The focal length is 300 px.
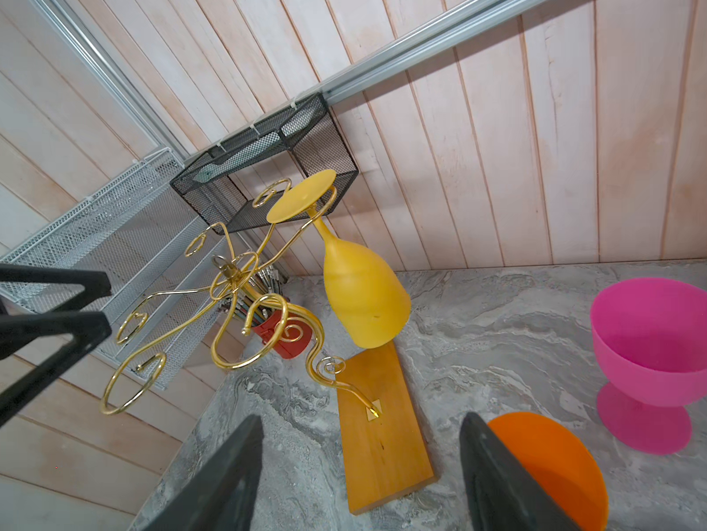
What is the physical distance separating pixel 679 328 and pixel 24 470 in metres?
0.924

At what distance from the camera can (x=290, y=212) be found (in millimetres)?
255

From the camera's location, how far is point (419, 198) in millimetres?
547

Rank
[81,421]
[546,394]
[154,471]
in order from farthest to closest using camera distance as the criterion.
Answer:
[154,471] → [81,421] → [546,394]

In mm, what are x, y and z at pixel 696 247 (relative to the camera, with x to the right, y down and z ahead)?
(478, -24, 401)

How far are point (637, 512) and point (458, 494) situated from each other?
16.7 centimetres

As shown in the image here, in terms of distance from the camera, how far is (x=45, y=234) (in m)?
0.519

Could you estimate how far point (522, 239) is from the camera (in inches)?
20.12

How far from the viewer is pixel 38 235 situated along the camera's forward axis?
1.689 feet

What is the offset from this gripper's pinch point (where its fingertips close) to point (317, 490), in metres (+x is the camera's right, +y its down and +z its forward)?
(-0.053, 0.259, 0.344)

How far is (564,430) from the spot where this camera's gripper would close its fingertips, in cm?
20.1

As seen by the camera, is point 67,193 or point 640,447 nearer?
point 640,447

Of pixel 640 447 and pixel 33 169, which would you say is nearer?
pixel 640 447

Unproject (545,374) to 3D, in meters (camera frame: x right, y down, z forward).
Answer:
(0.257, 0.135, 0.390)

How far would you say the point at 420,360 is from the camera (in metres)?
0.496

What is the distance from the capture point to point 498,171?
1.482ft

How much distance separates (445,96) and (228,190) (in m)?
0.477

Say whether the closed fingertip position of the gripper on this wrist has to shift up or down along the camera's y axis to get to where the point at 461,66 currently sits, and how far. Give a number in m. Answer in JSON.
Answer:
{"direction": "up", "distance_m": 0.295}

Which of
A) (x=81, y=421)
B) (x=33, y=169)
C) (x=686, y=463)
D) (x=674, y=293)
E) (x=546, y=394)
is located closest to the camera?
(x=674, y=293)

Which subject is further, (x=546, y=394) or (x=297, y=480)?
(x=297, y=480)

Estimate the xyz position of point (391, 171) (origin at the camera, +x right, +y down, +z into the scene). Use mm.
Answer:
(68, -160, 535)

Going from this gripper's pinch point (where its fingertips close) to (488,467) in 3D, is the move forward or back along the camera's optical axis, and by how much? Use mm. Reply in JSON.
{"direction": "back", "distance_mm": 21}

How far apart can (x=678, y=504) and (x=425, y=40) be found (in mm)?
509

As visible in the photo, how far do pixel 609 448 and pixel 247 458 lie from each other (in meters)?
0.411

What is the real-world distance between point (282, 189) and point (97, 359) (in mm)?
488

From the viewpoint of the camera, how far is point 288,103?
1.574 ft

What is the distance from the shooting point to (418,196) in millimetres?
545
